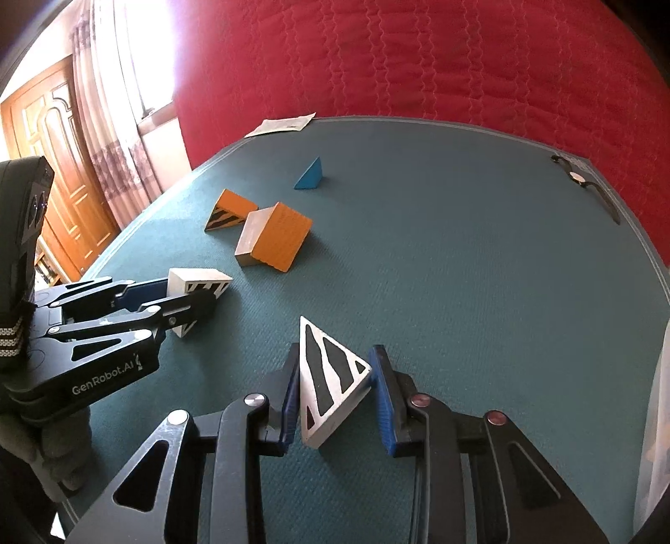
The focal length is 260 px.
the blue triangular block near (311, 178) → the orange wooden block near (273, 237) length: 11 cm
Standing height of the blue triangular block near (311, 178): 2 cm
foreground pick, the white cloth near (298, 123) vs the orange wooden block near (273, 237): The orange wooden block
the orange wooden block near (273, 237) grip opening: 4 cm
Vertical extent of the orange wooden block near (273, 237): 3 cm
